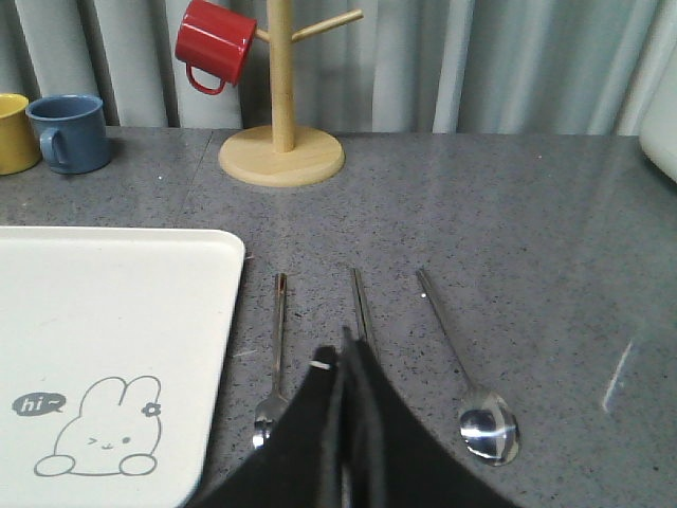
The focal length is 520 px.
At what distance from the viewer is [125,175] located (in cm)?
57.4

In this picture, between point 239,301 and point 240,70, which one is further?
point 240,70

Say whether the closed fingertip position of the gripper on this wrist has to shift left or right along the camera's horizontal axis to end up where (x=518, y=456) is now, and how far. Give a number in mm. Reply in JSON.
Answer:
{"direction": "right", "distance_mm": 107}

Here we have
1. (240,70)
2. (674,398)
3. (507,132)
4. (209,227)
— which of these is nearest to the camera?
(674,398)

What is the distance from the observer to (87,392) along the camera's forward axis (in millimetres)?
339

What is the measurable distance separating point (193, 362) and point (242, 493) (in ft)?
1.035

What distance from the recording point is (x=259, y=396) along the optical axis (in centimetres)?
34.4

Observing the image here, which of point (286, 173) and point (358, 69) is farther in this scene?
point (358, 69)

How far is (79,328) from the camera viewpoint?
1.258 feet

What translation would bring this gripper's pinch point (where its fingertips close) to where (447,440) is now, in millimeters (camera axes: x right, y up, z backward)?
(66, -91, -207)

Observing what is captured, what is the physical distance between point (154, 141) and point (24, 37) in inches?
7.84

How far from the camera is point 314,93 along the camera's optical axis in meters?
0.683

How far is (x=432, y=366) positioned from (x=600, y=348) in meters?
0.130

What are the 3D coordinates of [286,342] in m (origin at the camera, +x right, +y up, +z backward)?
(-0.036, -0.074, -0.383)

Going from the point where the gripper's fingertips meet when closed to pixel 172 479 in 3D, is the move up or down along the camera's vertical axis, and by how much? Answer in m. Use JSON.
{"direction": "down", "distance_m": 0.101}

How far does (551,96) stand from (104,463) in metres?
0.663

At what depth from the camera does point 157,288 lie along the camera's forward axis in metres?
0.422

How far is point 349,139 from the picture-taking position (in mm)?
673

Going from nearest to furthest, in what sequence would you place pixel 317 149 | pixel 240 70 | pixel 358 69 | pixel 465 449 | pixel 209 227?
pixel 465 449 → pixel 209 227 → pixel 240 70 → pixel 317 149 → pixel 358 69

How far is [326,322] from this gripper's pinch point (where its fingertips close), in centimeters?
28.7

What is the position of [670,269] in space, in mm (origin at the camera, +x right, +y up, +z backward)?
(301, -25, -473)

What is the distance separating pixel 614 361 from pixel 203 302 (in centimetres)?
30.9

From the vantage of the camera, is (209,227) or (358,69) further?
(358,69)

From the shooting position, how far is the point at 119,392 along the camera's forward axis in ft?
1.117

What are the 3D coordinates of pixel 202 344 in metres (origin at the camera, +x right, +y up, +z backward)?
(-0.096, -0.074, -0.376)

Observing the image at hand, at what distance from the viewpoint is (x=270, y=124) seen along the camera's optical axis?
71.5 centimetres

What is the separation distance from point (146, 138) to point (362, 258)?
349mm
